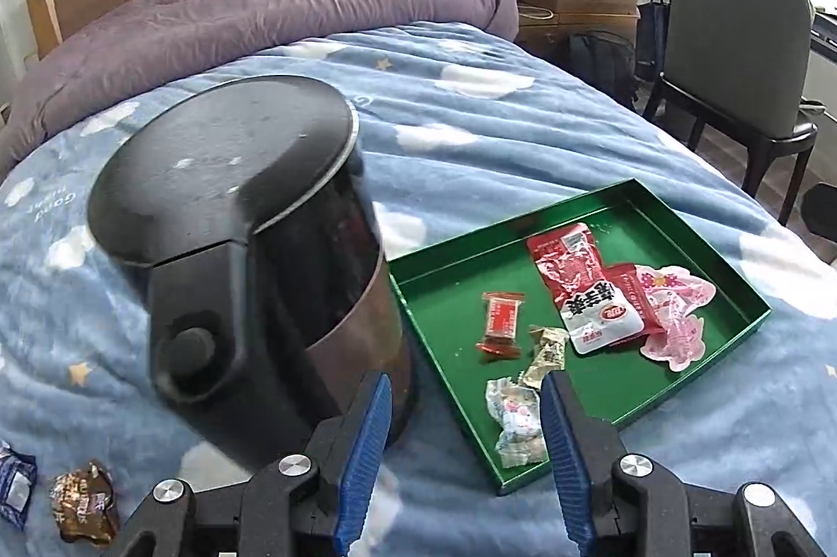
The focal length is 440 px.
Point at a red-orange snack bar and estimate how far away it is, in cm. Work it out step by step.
Position in the image: (504, 306)
Opposite edges: (497, 359), (501, 291)
Size in pixels = √((501 − 497)² + (359 − 291)²) = 68 px
True size ≈ 5.9 cm
Distance = focal length × true size / size in pixels = 440 × 5.9 / 68 = 38.2 cm
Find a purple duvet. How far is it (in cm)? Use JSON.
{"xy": [154, 41], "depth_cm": 81.7}
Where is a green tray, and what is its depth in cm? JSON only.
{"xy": [441, 280], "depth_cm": 40.7}
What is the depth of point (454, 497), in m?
0.27
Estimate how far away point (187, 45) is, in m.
0.83
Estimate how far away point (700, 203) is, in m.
0.47
